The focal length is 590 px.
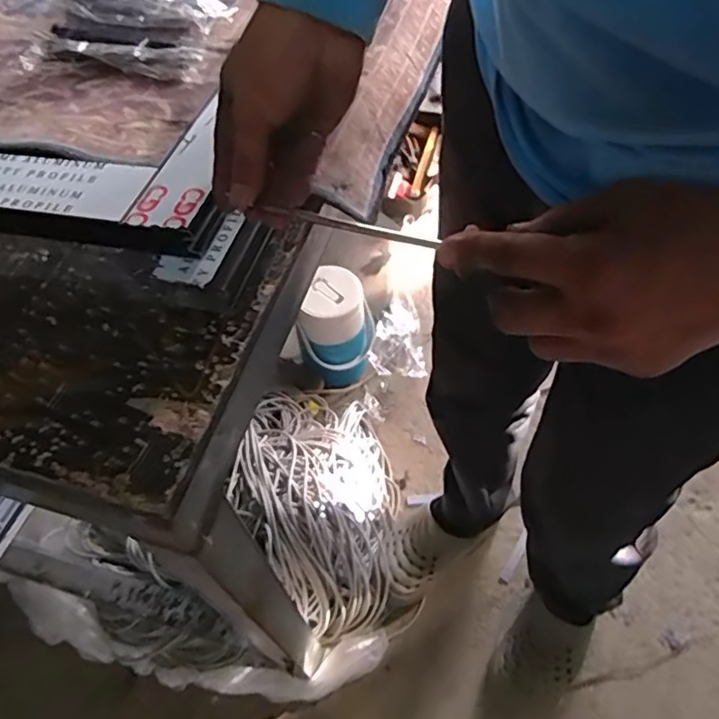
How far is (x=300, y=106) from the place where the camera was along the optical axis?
1.218ft

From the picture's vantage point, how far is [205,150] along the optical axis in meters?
0.449

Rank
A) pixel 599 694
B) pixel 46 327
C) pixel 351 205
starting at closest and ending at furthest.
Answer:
1. pixel 46 327
2. pixel 351 205
3. pixel 599 694

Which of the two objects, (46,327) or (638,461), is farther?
(638,461)

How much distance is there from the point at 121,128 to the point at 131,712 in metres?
0.892

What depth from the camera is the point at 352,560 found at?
960mm

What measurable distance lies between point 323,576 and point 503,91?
0.770m

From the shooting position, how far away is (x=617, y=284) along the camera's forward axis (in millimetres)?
265

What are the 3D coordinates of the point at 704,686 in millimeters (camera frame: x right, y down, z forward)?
(526, 498, 898)

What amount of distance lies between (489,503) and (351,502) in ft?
0.796

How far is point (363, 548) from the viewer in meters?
1.030

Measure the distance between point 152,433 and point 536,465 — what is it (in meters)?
0.431

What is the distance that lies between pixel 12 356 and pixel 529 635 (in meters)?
0.844

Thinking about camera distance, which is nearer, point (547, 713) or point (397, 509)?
point (547, 713)

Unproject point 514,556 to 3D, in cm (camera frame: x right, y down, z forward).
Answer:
(27.6, 35.0, 104.9)

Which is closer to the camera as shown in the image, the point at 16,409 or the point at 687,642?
the point at 16,409

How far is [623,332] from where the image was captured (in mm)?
276

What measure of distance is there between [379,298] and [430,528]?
0.596 m

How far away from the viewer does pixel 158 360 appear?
40.8cm

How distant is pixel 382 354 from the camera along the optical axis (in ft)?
4.269

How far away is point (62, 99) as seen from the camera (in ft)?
1.983

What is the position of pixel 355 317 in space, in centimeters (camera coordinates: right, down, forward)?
(-0.8, -8.0, 112.5)

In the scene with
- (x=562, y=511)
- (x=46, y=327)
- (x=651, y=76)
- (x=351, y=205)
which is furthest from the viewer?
(x=562, y=511)
